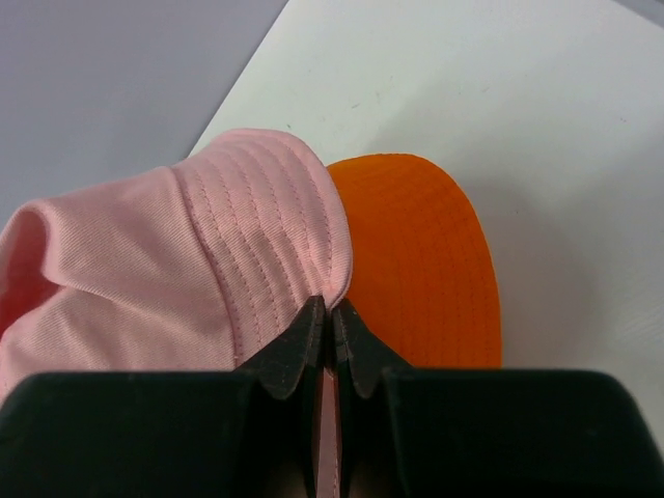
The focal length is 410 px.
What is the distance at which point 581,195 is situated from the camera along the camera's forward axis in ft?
0.815

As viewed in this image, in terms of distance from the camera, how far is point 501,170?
0.286 metres

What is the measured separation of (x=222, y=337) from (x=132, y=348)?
3.0cm

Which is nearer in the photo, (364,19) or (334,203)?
(334,203)

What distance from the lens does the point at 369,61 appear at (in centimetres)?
40.1

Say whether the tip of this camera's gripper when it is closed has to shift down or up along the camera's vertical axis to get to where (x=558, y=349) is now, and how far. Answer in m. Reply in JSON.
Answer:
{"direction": "down", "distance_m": 0.042}

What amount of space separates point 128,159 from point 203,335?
603mm

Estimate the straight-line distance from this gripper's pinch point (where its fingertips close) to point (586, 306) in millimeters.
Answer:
176

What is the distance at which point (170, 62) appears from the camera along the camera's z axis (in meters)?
0.556

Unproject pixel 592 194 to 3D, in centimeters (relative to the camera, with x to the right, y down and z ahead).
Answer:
(15.9, -3.2, 24.4)

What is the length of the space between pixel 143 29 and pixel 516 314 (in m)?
0.541

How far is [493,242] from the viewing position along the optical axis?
281 mm

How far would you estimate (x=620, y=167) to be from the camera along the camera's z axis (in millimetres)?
236

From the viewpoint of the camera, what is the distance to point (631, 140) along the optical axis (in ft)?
0.773

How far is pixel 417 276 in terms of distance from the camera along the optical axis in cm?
16.5

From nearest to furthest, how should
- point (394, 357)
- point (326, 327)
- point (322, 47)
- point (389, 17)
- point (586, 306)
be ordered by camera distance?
point (394, 357)
point (326, 327)
point (586, 306)
point (389, 17)
point (322, 47)

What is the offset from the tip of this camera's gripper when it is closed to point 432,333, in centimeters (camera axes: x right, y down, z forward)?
(4.3, 1.5, 1.2)

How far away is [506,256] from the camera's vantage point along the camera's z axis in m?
0.273

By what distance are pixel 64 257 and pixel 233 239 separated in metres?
0.055

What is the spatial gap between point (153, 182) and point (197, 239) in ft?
0.100

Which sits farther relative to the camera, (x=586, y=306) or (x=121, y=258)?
(x=586, y=306)

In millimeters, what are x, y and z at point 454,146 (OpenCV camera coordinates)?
(97, -78, 317)

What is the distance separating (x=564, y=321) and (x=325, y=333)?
0.188 meters

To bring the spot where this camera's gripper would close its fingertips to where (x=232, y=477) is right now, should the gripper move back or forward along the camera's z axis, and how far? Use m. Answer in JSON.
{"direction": "back", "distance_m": 0.114}

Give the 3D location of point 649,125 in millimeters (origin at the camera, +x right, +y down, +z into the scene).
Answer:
(183, -70, 231)

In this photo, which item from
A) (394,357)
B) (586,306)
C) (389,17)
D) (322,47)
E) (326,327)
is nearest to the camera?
(394,357)

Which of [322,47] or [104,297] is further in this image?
[322,47]
